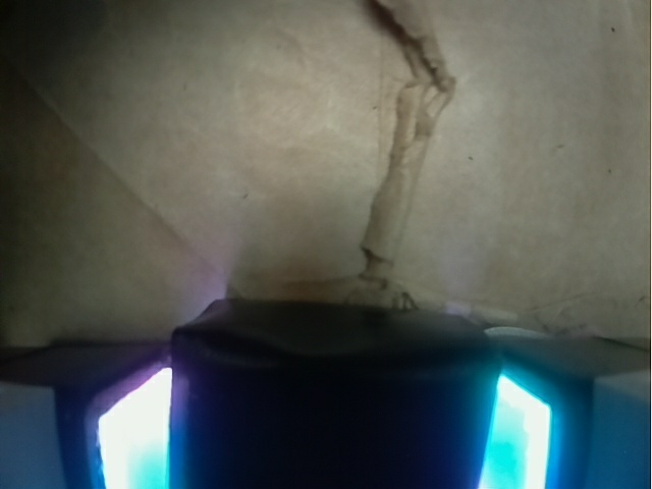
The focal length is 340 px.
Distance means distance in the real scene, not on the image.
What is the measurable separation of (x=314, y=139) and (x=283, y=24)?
22 mm

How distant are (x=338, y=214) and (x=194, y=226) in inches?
1.16

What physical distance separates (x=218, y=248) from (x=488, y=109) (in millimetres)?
59

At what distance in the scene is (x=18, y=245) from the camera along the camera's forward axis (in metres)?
0.07

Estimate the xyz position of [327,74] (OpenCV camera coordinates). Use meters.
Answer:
(0.003, -0.033, 0.063)

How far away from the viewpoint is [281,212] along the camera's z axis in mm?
67

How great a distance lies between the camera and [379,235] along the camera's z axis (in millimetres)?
67

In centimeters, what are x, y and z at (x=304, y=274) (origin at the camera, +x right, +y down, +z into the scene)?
(-0.1, 0.5, 6.8)

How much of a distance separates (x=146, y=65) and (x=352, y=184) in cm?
4.8

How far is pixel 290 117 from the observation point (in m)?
0.07

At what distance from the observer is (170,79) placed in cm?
6.5

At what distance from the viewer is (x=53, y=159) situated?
0.223 feet

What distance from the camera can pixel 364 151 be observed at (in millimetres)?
65

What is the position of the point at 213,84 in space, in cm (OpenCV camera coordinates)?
(-1.9, -3.2, 6.4)

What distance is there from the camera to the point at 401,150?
0.211 feet

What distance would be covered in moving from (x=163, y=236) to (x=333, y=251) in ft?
0.12

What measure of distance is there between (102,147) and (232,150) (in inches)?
1.09

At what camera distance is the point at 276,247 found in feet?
0.22
